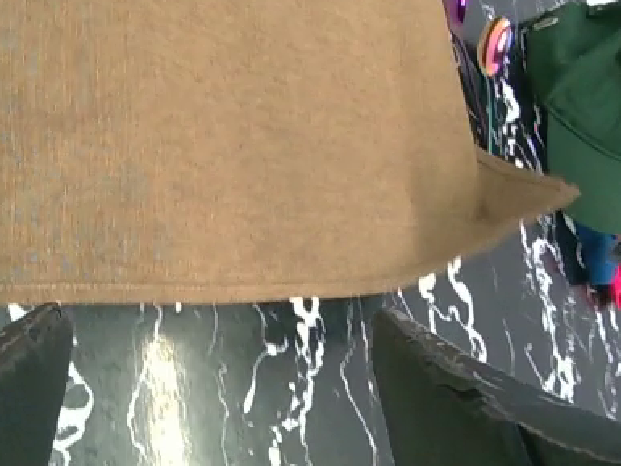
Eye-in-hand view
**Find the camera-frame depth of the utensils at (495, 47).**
roughly 58.4 centimetres

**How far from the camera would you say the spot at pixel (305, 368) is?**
roughly 37.3 centimetres

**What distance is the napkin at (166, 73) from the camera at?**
roughly 33.8 centimetres

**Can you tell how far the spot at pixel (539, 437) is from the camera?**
roughly 7.9 centimetres

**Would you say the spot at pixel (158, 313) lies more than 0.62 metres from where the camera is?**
no

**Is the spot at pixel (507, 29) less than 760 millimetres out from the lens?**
yes

